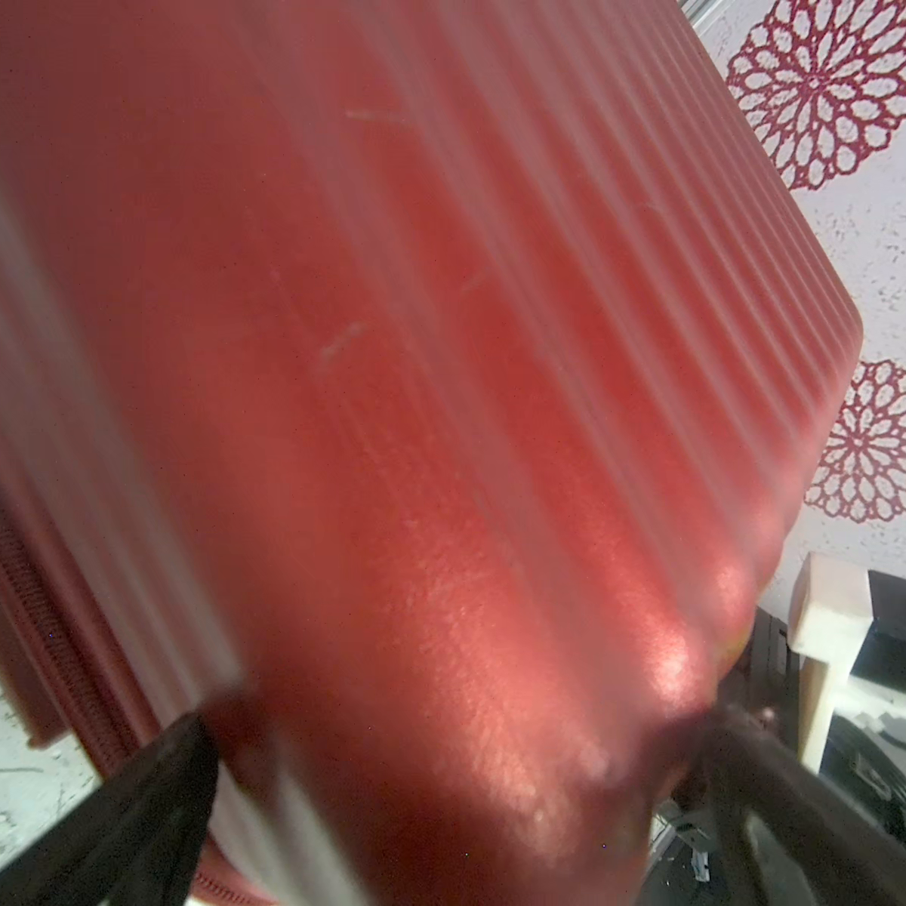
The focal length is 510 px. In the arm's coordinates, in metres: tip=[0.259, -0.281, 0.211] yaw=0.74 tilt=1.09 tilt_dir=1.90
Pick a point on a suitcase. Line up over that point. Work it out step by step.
Suitcase: pixel (359, 315)
Going straight down, the gripper lands at: (474, 735)
Error right in the image ≈ -0.043 m
Error up in the image ≈ 0.053 m
Image right, in the arm's axes = (cos(yaw), sin(yaw)) = (cos(0.74), sin(0.74)) = (0.738, 0.674)
Image up, in the arm's axes = (-sin(yaw), cos(yaw)) = (-0.674, 0.738)
Move = error right * image right + error up * image up = -0.043 * (0.738, 0.674) + 0.053 * (-0.674, 0.738) = (-0.067, 0.010) m
Target = tip + move = (0.259, -0.281) + (-0.067, 0.010) = (0.192, -0.271) m
Length of the move = sqrt((-0.067)^2 + 0.010^2) = 0.068 m
Lined up to begin with (within 0.02 m)? 0.068 >= 0.02, so no
